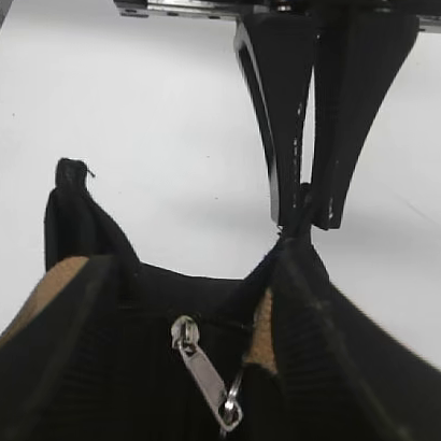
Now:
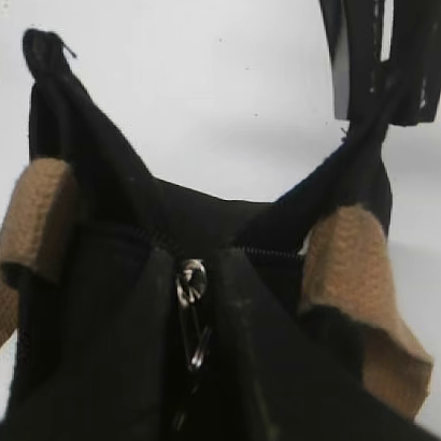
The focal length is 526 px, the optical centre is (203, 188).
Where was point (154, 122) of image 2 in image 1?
[125, 202]
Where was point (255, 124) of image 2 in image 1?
[215, 203]
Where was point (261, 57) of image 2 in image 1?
[219, 144]
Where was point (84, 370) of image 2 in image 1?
on the gripper
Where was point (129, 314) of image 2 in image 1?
on the gripper
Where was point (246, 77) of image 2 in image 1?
[207, 162]
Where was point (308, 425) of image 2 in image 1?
on the gripper
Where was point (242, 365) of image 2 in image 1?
on the gripper
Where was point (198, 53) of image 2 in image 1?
[164, 140]
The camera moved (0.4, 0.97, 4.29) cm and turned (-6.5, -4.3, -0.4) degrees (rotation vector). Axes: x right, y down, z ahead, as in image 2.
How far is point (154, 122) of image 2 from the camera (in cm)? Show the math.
In image 1: (125, 202)
Lens distortion: small
With the camera's turn undone = (125, 202) rotated by (6.5, 4.3, 0.4) degrees = (165, 142)
Disparity in y = 142 - 122 = 20 px
Pixels from centre = 142 - 188 = -46 px
Depth = (focal length * move down - pixels from centre * move ahead) / disparity = (526 * 0.97 - (-46) * 4.29) / 20 = (510.22 - (-197.34)) / 20 = 707.56 / 20 = 35.4 cm
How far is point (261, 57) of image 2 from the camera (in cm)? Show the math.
In image 1: (219, 144)
Lens distortion: small
With the camera's turn undone = (219, 144) rotated by (6.5, 4.3, 0.4) degrees = (260, 83)
Disparity in y = 83 - 57 = 26 px
Pixels from centre = 83 - 188 = -105 px
Depth = (focal length * move down - pixels from centre * move ahead) / disparity = (526 * 0.97 - (-105) * 4.29) / 26 = (510.22 - (-450.45)) / 26 = 960.67 / 26 = 36.9 cm
